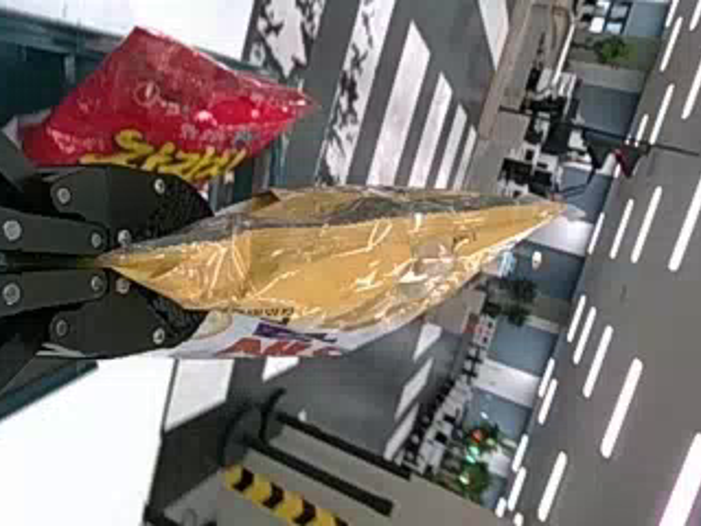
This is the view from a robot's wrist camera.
Let me know whether the surface at [603, 399] is farther from the camera than 3 meters.
A) No B) Yes

B

What distance separates the surface at [299, 432] from the surface at [307, 371]?
A) 0.8 meters B) 0.4 meters

B

Find the real distance, not the image one, between the surface at [401, 77] and the surface at [603, 399].
A) 2.8 meters B) 5.7 meters

B

From the camera, how far is the surface at [294, 437]?
A) 6.6 meters B) 14.3 meters C) 30.8 meters D) 3.1 meters

D

